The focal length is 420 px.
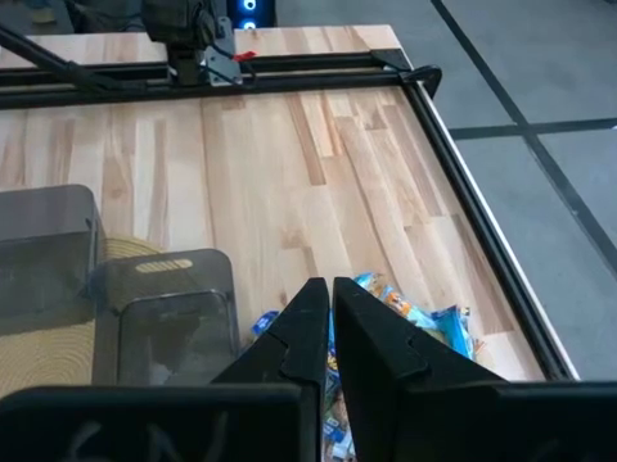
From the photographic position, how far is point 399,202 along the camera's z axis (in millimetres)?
597

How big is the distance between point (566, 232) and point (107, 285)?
1.789 meters

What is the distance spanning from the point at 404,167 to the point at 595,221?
1.542 meters

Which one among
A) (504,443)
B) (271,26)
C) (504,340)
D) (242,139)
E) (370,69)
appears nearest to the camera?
(504,443)

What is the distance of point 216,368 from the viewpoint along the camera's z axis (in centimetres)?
44.1

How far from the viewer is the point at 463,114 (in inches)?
80.31

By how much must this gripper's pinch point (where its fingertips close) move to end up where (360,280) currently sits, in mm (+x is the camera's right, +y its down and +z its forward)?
(53, 40, 387)

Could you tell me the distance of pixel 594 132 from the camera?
207.7cm

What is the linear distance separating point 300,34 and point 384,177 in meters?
0.361

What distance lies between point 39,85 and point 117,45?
0.154 meters

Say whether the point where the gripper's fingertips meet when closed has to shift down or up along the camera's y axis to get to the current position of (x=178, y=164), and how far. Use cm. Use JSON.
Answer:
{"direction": "up", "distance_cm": 11.2}

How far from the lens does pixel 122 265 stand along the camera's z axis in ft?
1.355

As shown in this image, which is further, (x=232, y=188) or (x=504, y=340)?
(x=232, y=188)

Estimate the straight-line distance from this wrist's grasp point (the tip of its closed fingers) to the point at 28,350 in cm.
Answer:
45.2

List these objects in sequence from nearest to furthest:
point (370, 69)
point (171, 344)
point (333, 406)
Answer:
point (333, 406)
point (171, 344)
point (370, 69)

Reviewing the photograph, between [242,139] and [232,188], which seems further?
[242,139]

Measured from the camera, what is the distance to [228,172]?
1.947 ft

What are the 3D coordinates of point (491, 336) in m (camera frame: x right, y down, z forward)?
(0.217, 0.125, 0.500)

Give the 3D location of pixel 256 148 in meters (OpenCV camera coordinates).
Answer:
(-0.078, -0.124, 0.624)

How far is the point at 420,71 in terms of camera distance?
71.6 centimetres

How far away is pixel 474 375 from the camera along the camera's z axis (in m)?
0.061

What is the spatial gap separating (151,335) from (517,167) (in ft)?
6.071

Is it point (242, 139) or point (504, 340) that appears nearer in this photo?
point (504, 340)

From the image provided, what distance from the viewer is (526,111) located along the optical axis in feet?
6.931

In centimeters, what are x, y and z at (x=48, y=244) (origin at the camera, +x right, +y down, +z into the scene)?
(-31.6, 1.6, 49.7)

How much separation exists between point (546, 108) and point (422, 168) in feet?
6.257

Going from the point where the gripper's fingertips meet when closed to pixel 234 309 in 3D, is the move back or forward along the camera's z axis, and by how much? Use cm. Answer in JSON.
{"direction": "forward", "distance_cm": 35.3}
